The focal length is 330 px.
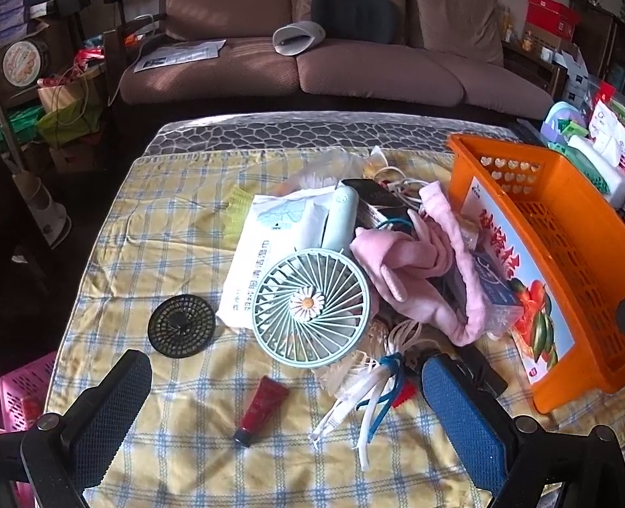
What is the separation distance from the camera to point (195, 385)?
229 mm

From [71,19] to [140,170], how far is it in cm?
151.3

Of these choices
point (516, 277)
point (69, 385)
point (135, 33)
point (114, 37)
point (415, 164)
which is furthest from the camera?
point (135, 33)

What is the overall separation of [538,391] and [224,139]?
0.559 meters

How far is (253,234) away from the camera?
297 mm

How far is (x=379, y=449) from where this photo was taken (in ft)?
0.695

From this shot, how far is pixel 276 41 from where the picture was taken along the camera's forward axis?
100.7 cm

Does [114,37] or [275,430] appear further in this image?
[114,37]

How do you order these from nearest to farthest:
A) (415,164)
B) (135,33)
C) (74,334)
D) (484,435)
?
(484,435) → (74,334) → (415,164) → (135,33)

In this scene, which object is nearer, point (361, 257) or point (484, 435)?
point (484, 435)

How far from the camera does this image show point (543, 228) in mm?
382

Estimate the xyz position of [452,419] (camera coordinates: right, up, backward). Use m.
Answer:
(0.043, -0.049, -0.084)

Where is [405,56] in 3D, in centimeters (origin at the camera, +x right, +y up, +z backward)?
(38.0, 77.1, -108.8)

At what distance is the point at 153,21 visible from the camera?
99.3 cm

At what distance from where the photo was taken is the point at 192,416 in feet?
0.699

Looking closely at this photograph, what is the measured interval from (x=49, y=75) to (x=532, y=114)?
2243mm

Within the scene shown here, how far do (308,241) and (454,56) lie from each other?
1.552 metres

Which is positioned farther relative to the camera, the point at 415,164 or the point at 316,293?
the point at 415,164

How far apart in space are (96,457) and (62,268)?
1.034 m

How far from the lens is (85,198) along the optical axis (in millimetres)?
1023

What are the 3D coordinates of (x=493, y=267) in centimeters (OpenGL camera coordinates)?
(19.3, -1.3, -31.2)

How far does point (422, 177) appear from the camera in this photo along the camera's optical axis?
1.545ft

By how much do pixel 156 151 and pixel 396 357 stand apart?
484mm
